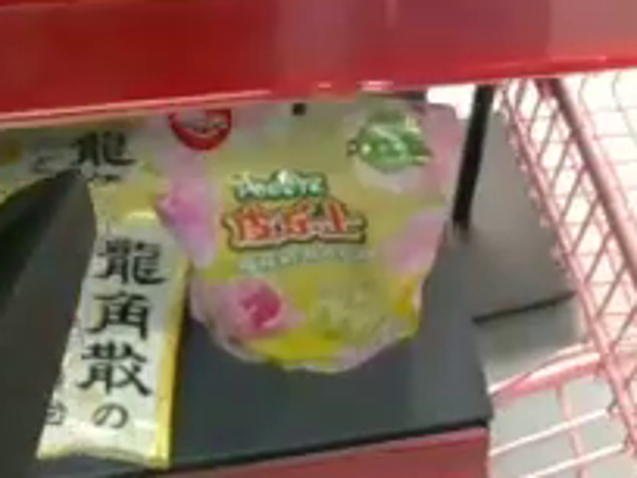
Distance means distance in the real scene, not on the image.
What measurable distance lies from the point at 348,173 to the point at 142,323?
0.622ft

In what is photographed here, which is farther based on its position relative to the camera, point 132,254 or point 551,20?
point 132,254

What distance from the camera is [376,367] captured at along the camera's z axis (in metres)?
0.665

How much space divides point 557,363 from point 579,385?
0.408 ft

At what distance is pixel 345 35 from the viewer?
293 millimetres

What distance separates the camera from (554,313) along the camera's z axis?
1280mm

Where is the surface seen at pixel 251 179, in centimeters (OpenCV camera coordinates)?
(-3.5, -3.1, 55.5)

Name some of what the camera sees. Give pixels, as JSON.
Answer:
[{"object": "snack bags", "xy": [188, 273]}]

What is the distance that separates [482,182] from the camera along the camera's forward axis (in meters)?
1.348

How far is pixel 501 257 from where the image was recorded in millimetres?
1300

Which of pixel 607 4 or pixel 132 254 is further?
pixel 132 254

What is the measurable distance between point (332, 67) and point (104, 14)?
0.212ft

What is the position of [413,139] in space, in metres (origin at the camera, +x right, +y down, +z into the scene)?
(0.050, -0.052, 0.535)

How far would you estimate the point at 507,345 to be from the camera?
1259 millimetres

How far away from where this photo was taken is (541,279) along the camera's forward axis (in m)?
1.290

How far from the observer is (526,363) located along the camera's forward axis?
1248 millimetres

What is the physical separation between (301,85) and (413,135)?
0.241 m

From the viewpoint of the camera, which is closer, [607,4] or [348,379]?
[607,4]
